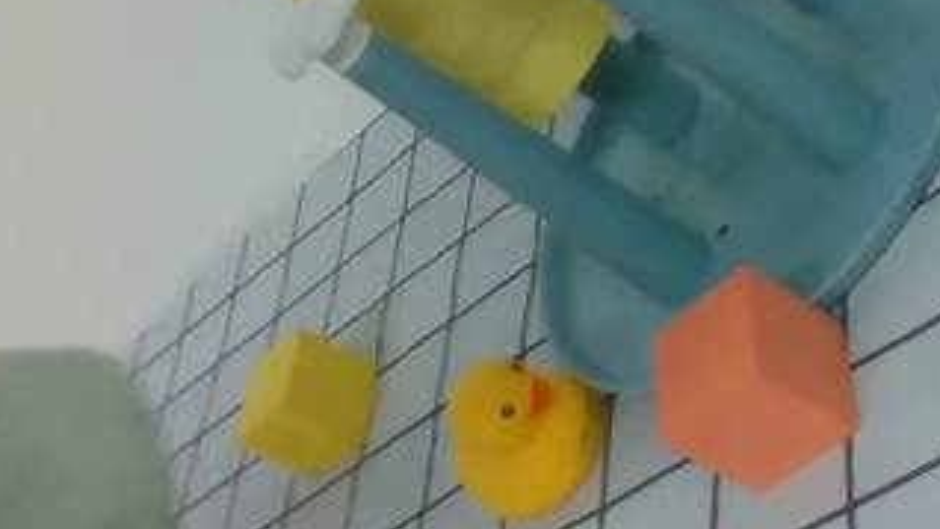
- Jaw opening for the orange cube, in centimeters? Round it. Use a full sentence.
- The real-world width of the orange cube is close to 5 centimeters.
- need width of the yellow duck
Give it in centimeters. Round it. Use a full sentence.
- The real-world width of the yellow duck is close to 4 centimeters.
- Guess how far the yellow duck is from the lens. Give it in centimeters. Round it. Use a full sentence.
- The yellow duck appears at a camera distance of 49 centimeters.
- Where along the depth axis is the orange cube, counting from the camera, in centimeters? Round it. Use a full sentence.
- Seen from the camera, the orange cube lies at a depth of 41 centimeters.
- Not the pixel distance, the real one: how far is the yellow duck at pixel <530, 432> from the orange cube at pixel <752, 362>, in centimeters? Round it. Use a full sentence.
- The direct distance between the yellow duck at pixel <530, 432> and the orange cube at pixel <752, 362> works out to 10 centimeters.
